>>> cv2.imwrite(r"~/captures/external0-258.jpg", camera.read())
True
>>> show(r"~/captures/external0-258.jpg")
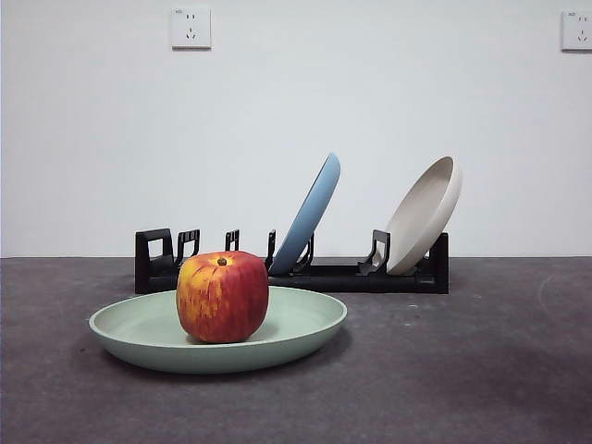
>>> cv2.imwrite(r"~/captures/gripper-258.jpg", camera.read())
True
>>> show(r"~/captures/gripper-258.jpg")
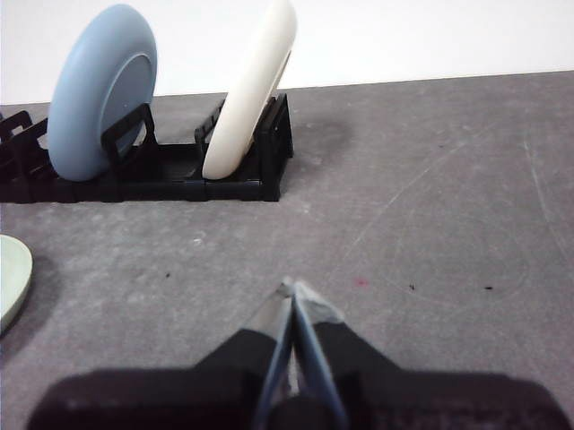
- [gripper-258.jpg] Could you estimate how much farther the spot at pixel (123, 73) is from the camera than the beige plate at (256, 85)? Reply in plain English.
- About 0.063 m further away.
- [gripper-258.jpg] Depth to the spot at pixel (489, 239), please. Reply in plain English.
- It's about 0.329 m away.
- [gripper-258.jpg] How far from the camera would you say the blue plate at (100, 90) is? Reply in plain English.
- Roughly 0.370 m from the viewpoint.
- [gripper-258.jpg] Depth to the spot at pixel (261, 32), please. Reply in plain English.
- It's about 0.328 m away.
